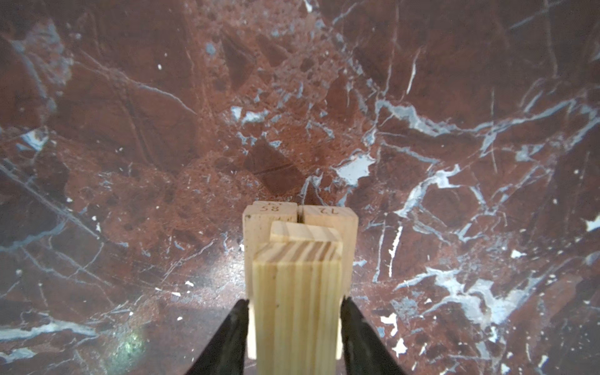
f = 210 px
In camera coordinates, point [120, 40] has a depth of 0.104 metres.
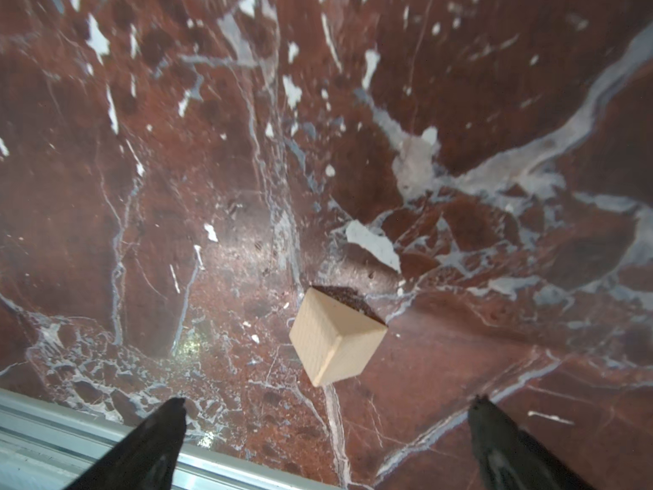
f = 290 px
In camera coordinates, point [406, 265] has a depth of 0.116 metres.
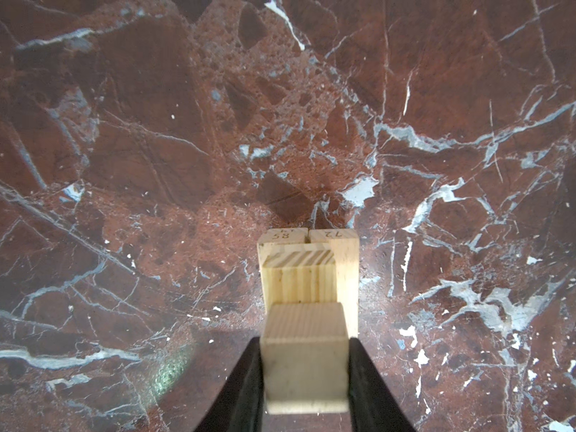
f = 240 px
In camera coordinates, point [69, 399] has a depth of 0.205 metres.
